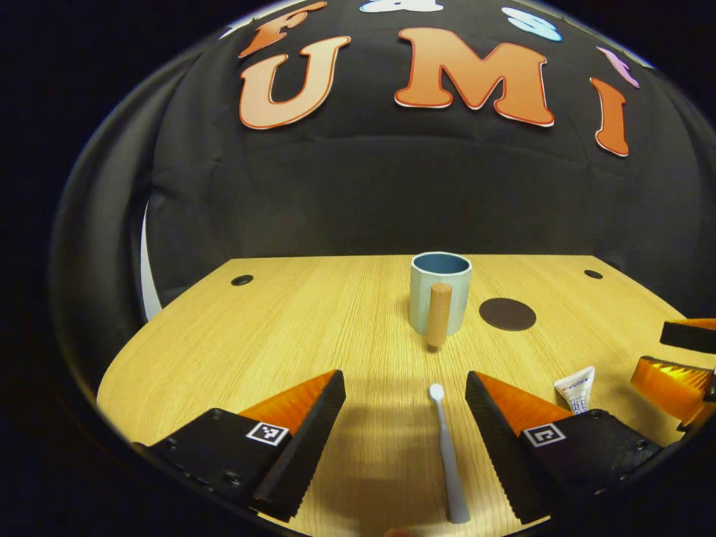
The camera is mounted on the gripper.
<question>Of the dark round coaster seen at x=507, y=314 and the pale blue cup seen at x=440, y=294, which is a longer way from the camera?</question>
<answer>the dark round coaster</answer>
<question>How far is the wooden table seen at x=312, y=328 from me, looking through this camera?</question>
<answer>approx. 309 millimeters</answer>
<question>Work out how far the spot at x=582, y=379 is from the camera's viewpoint.</question>
<answer>approx. 128 millimeters</answer>
<question>What is the Euclidean distance between the pale blue cup seen at x=440, y=294 and the wooden table seen at x=312, y=328?</question>
<answer>approx. 182 millimeters</answer>
<question>closer to camera: the white toothbrush seen at x=446, y=451 or the spot at x=307, y=112?</question>
<answer>the white toothbrush seen at x=446, y=451</answer>
<question>The spot at x=409, y=165 and the spot at x=432, y=257: which one is nearer to the camera?</question>
<answer>the spot at x=432, y=257</answer>
